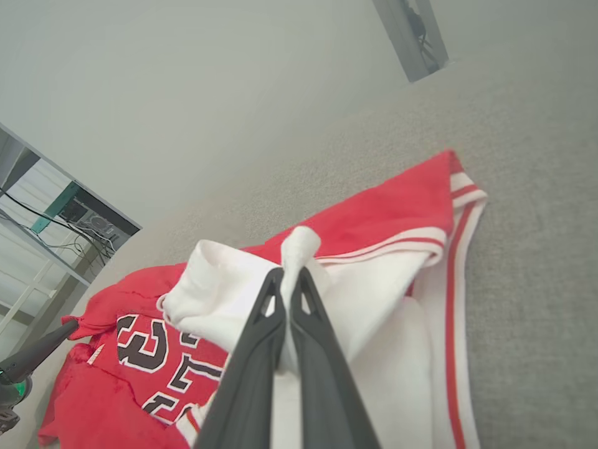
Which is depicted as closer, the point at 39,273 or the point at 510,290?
the point at 510,290

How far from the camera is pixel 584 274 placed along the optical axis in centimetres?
11.4

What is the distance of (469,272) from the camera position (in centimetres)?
14.0

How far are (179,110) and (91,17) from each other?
0.232 meters

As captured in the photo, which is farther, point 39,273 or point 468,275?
point 39,273

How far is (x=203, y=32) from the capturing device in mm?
593

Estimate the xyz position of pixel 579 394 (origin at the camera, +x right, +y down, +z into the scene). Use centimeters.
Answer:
(8.9, 5.4, 9.3)

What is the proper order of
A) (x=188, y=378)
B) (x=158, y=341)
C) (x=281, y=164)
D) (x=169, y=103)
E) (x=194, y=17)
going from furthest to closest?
(x=169, y=103), (x=194, y=17), (x=281, y=164), (x=158, y=341), (x=188, y=378)

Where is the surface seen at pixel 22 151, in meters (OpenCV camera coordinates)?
(-1.009, -0.269, 1.066)

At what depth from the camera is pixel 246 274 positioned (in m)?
0.146

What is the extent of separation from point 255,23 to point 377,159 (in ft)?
1.519

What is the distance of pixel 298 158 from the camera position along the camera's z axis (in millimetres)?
342

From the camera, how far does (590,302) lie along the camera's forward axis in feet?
0.353

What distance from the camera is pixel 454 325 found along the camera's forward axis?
0.416 feet

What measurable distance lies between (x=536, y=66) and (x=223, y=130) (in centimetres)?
62.9

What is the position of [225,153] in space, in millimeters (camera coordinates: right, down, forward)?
(-186, -178, 778)

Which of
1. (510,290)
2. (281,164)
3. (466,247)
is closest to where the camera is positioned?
(510,290)

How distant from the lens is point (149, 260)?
43.9cm

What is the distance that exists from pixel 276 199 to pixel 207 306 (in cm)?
16.8

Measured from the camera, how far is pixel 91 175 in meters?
0.948

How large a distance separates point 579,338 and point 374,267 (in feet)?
0.236

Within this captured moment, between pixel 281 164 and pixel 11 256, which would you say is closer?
pixel 281 164

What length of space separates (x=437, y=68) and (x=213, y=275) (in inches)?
22.56
